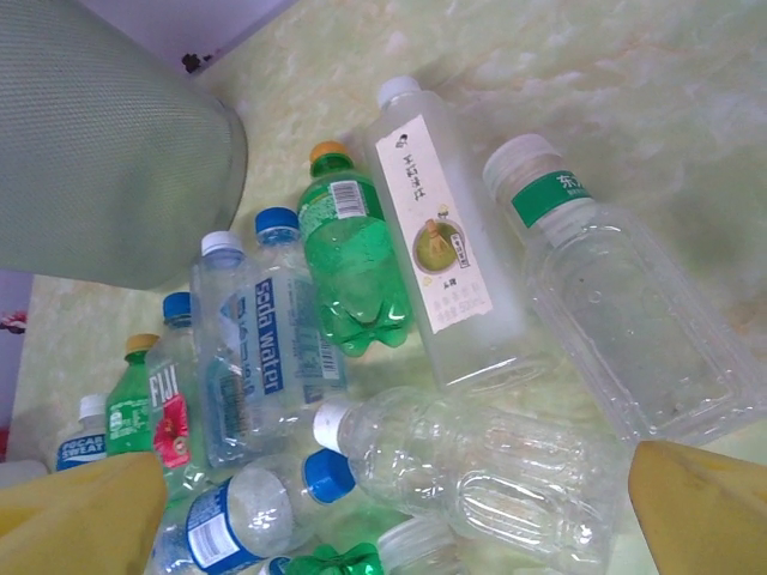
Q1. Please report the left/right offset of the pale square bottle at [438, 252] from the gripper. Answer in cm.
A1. 2.4 to the right

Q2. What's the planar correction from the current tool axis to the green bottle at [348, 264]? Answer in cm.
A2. 2.4 to the left, 2.9 down

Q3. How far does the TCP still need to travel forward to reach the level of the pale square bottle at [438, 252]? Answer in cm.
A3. 15.5

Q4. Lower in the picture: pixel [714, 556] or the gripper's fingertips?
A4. pixel [714, 556]

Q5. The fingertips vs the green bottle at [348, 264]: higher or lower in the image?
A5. lower

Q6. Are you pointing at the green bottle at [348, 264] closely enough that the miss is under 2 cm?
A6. no

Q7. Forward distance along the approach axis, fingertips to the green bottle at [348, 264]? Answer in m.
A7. 0.183

